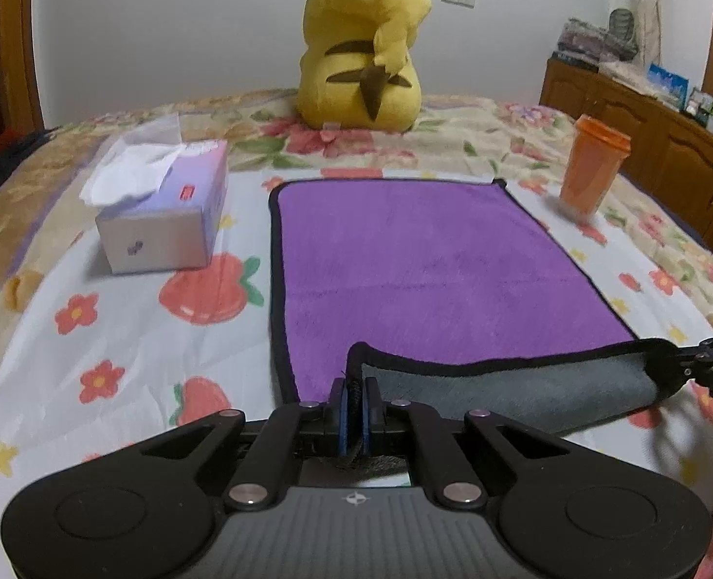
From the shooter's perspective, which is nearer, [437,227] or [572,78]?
[437,227]

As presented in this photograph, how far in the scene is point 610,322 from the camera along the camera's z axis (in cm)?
26.4

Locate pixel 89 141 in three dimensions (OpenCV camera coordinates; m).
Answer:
(-0.506, -0.287, 0.507)

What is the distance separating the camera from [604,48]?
1.14 metres

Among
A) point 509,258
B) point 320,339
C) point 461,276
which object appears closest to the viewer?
point 320,339

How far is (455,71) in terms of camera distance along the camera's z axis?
4.918ft

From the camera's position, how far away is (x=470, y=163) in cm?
55.9

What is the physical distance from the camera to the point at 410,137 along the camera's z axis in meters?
0.60

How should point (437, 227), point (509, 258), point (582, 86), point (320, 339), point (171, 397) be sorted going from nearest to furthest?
1. point (171, 397)
2. point (320, 339)
3. point (509, 258)
4. point (437, 227)
5. point (582, 86)

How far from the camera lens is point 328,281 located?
0.869 feet

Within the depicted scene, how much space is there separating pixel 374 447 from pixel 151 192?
0.25 metres

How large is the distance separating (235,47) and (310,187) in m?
1.35

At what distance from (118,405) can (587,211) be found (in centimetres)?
52.9

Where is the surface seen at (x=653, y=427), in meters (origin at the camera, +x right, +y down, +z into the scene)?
(0.221, 0.100, 0.185)

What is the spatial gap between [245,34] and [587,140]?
4.761ft

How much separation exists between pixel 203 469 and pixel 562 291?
31.5 centimetres

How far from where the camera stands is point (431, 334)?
0.775 ft

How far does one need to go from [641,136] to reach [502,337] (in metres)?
1.51

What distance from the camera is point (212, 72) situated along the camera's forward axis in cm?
128.4

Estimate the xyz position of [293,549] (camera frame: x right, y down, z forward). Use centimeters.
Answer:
(-1.0, 3.9, 4.4)

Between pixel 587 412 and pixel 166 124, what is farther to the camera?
pixel 166 124

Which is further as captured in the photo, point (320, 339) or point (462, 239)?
point (462, 239)

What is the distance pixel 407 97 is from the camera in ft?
1.93
